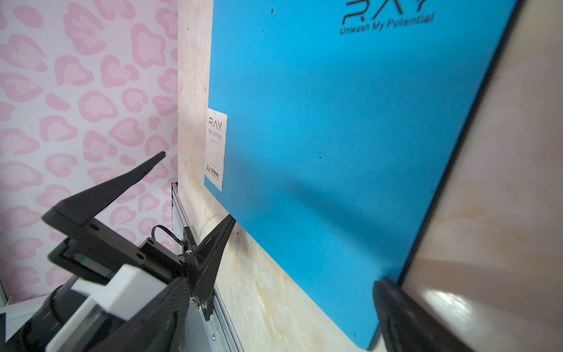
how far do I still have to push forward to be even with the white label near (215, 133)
17.4 cm

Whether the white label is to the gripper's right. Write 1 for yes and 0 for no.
0

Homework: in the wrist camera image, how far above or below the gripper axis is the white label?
up: 2.3 cm

